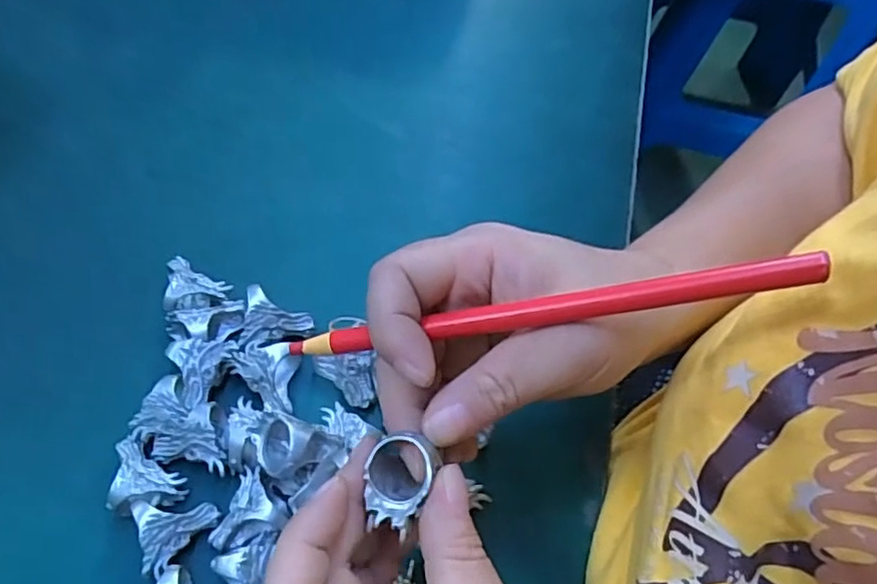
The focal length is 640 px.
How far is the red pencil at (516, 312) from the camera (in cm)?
20.7
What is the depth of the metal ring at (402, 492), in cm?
20.5
